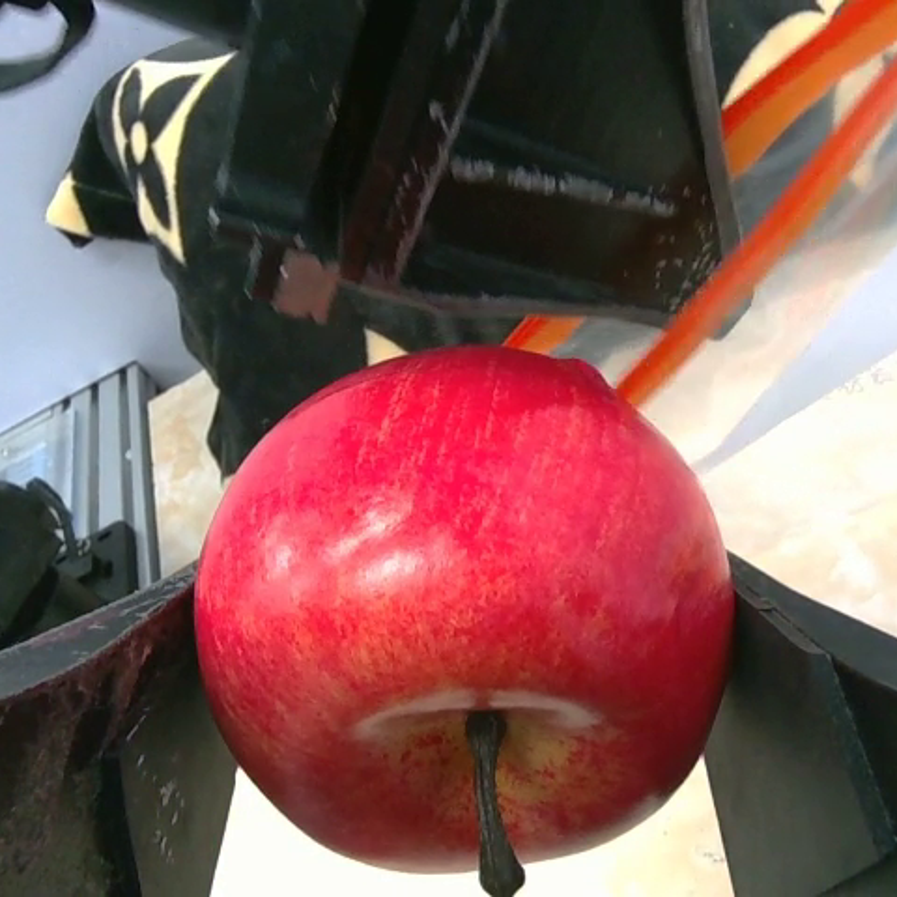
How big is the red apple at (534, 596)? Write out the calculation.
Physical size ≈ 7.4 cm
Endpoints: (198, 649), (728, 567)
Apparent size = sqrt((728 - 198)^2 + (649 - 567)^2) = 536 px
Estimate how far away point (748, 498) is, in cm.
38.7
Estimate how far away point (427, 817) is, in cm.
9.7
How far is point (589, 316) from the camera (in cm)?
13.8
